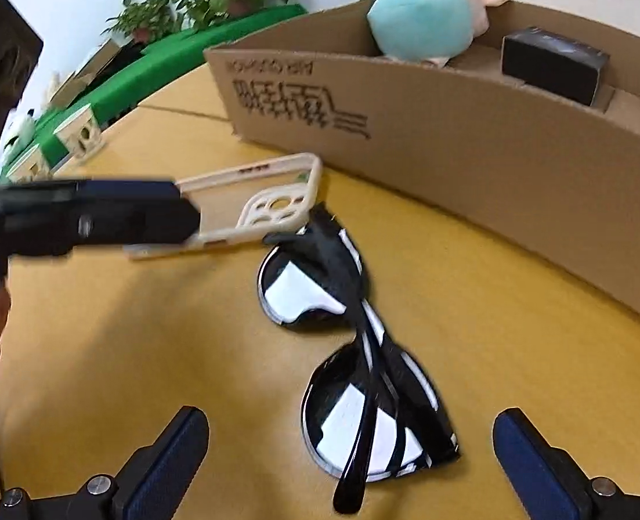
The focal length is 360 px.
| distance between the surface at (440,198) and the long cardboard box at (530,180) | 2.3 inches |
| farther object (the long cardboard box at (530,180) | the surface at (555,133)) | the long cardboard box at (530,180) |
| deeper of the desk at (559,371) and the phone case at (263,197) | the phone case |
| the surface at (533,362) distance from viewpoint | 4.9 inches |
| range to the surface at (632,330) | 4.6 inches |
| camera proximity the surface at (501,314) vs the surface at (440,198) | the surface at (501,314) |
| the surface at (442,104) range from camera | 5.5 inches |
